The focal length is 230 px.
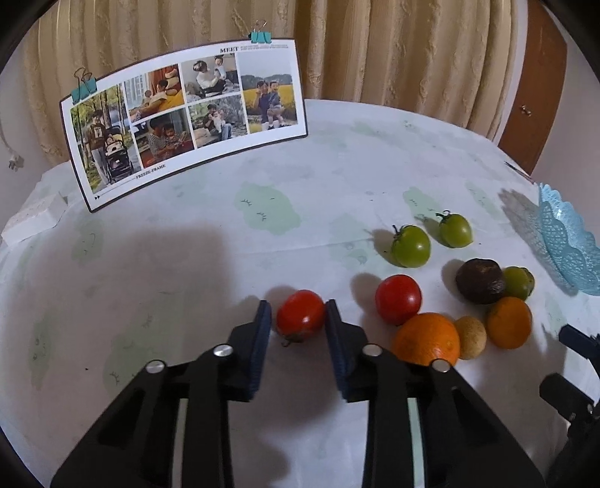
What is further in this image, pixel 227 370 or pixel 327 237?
pixel 327 237

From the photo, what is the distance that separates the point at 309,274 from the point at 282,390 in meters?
0.074

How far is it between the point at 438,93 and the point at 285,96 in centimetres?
90.5

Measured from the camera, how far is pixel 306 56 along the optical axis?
1.708 feet

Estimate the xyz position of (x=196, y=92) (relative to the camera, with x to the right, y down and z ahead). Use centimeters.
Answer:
(-10.8, -16.6, 18.7)

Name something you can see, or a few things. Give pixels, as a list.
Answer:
- wooden door [540, 83]

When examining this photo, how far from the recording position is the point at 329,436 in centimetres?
8.4

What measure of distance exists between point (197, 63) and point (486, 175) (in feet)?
1.441

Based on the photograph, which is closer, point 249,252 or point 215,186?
point 249,252

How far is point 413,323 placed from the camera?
0.101 m

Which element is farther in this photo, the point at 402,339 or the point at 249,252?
the point at 249,252

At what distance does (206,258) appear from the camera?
0.494 feet

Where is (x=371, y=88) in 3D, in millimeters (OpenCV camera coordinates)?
(251, -539, 615)

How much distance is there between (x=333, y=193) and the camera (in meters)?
0.203

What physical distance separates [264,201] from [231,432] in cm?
16.9

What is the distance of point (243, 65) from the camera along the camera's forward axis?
195mm

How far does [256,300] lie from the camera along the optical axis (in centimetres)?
13.3

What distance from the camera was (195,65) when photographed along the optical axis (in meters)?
0.170
